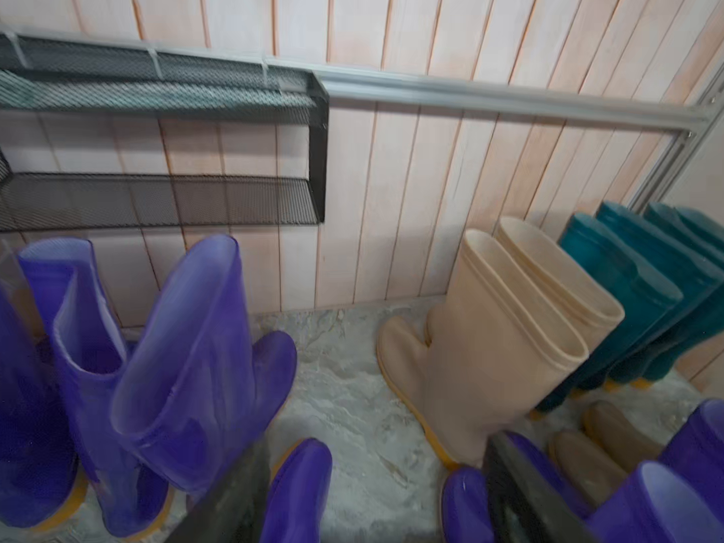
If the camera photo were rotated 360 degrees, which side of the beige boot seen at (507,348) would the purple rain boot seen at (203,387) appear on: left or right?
left
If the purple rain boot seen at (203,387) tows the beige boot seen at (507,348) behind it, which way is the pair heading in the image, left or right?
left
